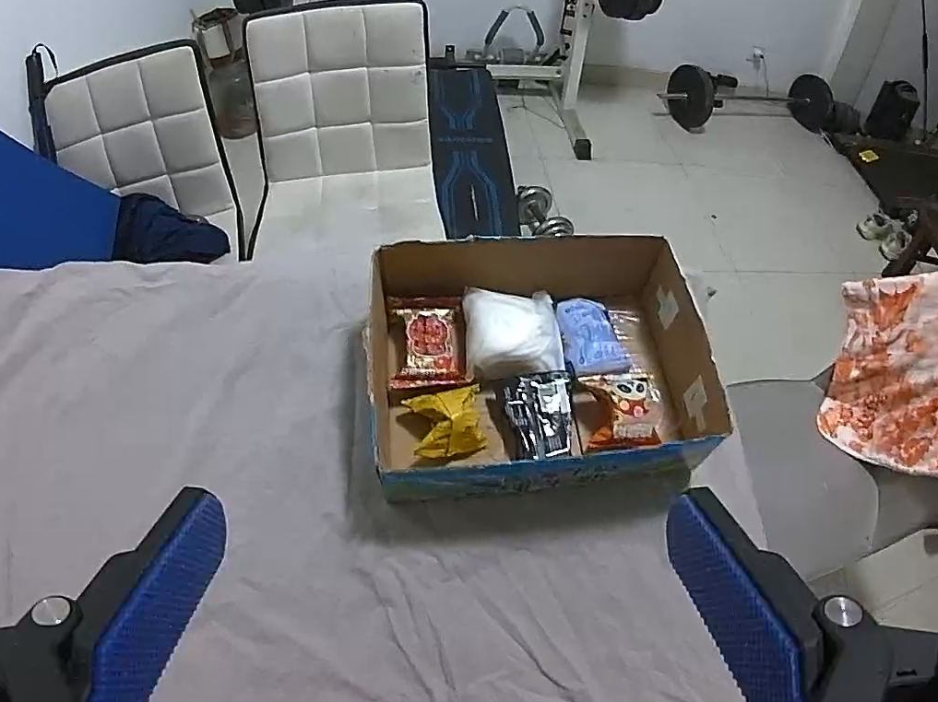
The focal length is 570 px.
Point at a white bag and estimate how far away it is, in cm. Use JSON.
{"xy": [509, 331], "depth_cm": 60.1}
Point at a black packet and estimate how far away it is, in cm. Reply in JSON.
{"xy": [539, 415], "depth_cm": 57.4}
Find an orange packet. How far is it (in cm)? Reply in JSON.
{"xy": [626, 411], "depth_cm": 55.3}
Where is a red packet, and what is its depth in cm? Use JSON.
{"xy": [428, 342], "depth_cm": 61.8}
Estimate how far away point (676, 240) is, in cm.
182.2
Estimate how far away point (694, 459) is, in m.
0.53
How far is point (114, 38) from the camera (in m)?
1.22
